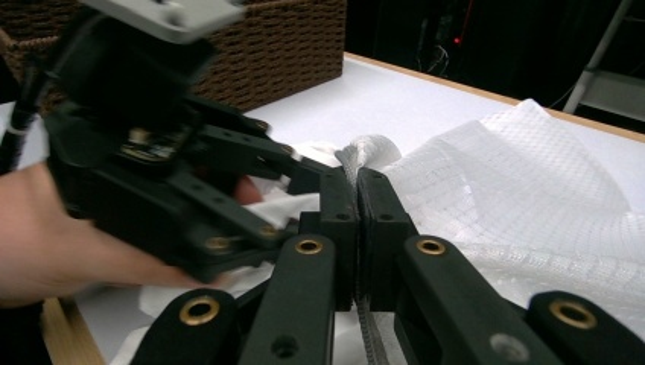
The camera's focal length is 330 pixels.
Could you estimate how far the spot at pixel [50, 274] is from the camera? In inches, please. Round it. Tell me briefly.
The spot at pixel [50, 274] appears at a camera distance of 6in.

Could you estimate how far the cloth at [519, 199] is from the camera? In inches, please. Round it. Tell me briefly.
The cloth at [519, 199] appears at a camera distance of 11in.

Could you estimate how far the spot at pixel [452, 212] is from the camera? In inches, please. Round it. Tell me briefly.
The spot at pixel [452, 212] appears at a camera distance of 10in.

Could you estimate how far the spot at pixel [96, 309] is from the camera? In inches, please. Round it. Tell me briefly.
The spot at pixel [96, 309] appears at a camera distance of 8in.

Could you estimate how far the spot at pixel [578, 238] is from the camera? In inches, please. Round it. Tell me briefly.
The spot at pixel [578, 238] appears at a camera distance of 10in.

